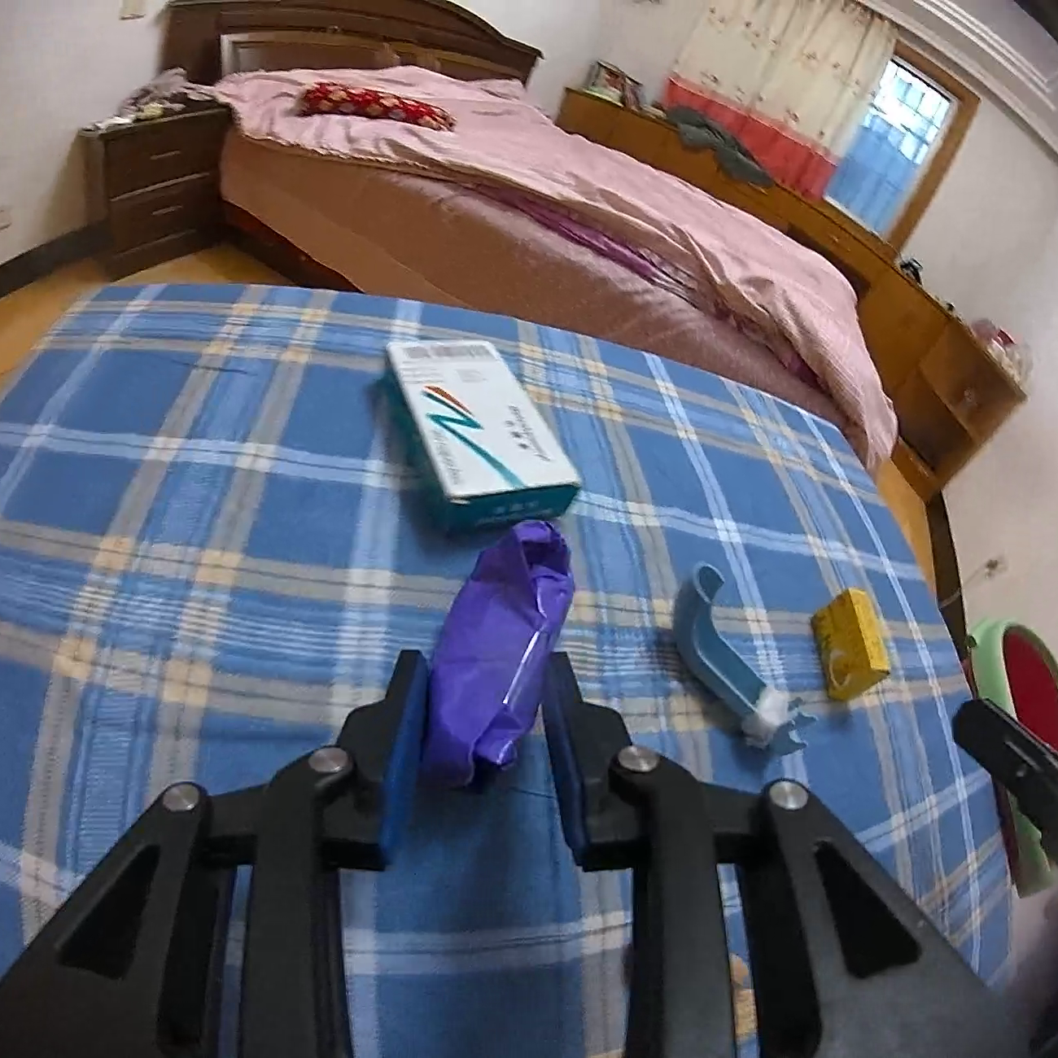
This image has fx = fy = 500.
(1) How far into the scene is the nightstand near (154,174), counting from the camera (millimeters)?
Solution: 912
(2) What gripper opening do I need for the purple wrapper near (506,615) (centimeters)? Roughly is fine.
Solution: 3
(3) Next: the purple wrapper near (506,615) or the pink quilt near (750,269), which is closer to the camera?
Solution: purple wrapper
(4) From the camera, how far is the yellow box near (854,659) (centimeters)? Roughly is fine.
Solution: 16
